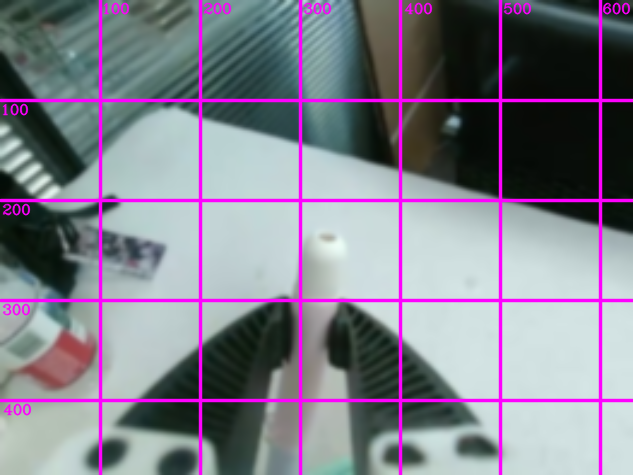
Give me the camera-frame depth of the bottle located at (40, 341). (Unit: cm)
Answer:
It's about 35.7 cm away.
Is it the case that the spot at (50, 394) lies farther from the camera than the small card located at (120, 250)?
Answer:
No.
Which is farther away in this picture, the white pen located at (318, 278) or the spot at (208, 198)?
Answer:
The spot at (208, 198) lies farther out.
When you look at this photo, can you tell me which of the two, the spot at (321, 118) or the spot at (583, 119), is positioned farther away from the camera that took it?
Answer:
Farther: the spot at (321, 118)
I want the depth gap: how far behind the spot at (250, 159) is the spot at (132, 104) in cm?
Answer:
About 10.4 cm.
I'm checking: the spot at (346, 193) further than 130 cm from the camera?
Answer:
No.
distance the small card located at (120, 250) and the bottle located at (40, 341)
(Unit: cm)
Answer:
Estimated: 15.9 cm.
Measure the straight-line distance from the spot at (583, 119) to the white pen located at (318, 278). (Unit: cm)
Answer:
Just about 46.2 cm.
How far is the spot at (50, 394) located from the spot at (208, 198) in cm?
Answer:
Best guess: 26.5 cm.
